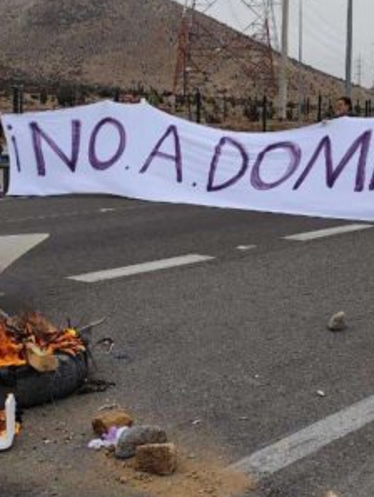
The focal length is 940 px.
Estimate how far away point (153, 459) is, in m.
3.889
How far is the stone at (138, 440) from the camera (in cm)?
402.7
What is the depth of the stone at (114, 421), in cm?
431.2
